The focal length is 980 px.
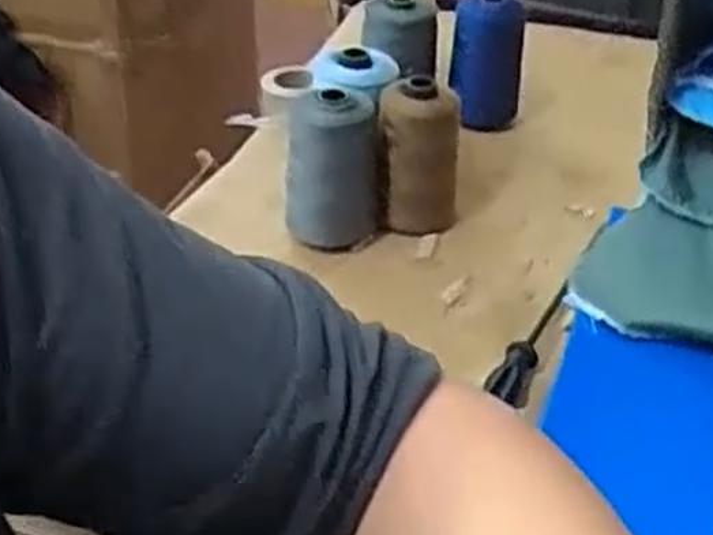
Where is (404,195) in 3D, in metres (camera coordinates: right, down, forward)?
(0.035, -0.053, 0.720)

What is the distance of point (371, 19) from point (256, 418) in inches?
24.19

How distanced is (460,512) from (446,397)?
0.145 ft

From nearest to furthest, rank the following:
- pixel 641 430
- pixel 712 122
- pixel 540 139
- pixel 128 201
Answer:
1. pixel 128 201
2. pixel 641 430
3. pixel 712 122
4. pixel 540 139

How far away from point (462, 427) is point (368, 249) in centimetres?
43.2

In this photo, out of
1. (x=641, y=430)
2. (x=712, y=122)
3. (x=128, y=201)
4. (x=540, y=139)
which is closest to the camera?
(x=128, y=201)

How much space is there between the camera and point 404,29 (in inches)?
33.87

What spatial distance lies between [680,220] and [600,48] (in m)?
0.395

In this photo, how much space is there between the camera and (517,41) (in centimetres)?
89.4

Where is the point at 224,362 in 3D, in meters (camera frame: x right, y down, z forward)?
(-0.040, 0.028, 0.296)

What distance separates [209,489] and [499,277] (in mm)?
442

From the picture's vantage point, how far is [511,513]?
0.285 m

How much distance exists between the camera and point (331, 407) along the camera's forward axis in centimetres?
30.4

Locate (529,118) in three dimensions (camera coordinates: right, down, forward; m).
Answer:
(0.155, -0.133, 0.874)

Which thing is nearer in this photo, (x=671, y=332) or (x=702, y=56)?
(x=671, y=332)

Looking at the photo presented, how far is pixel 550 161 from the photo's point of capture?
823 millimetres

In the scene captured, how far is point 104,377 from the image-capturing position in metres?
0.284

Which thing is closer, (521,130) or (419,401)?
(419,401)

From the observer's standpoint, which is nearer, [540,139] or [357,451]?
[357,451]

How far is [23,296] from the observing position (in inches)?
10.58

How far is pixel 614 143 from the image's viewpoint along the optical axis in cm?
80.4

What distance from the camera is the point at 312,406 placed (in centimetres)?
30.3
